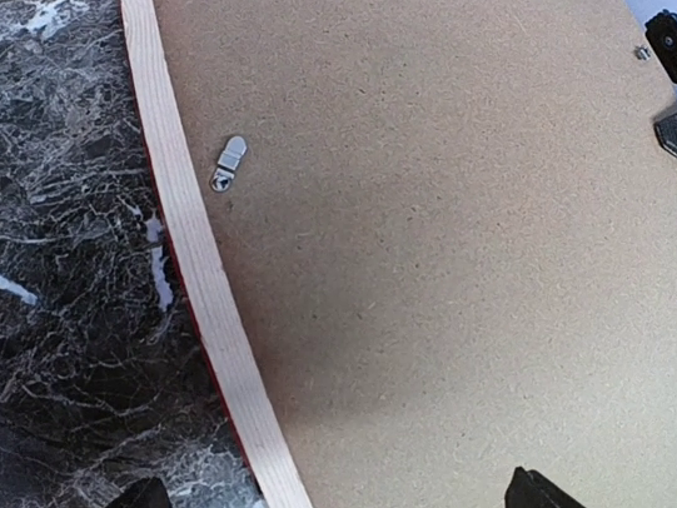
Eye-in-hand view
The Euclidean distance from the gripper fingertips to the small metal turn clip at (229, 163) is five inches.
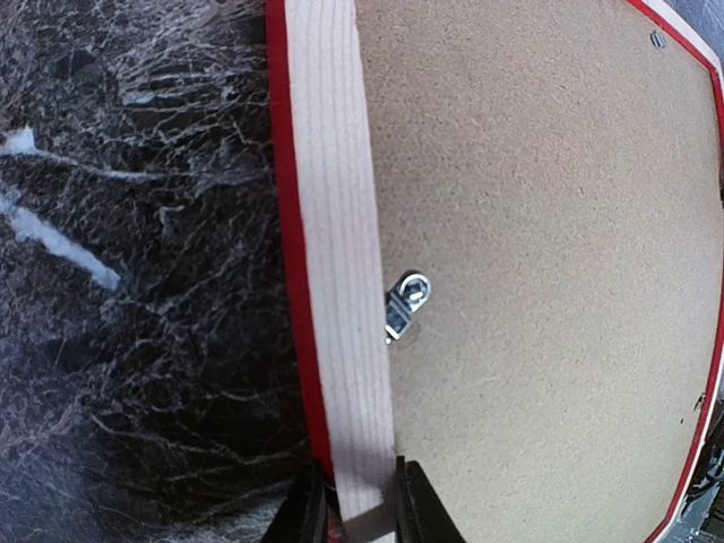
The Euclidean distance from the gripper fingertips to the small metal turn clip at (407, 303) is two inches.
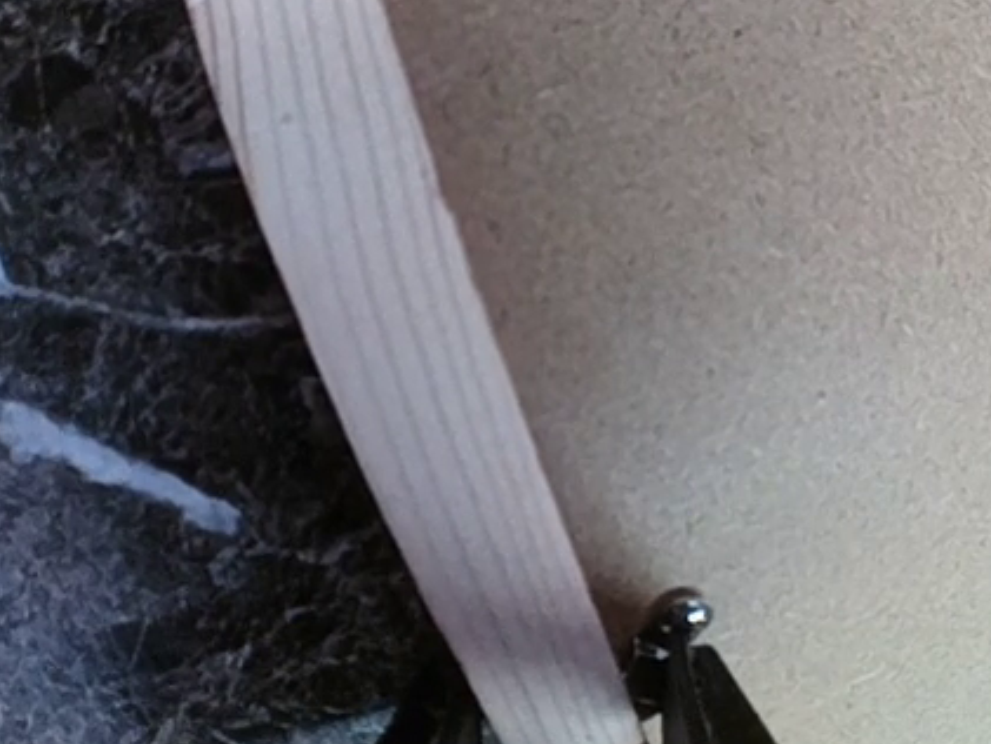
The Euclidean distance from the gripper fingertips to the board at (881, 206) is three inches.
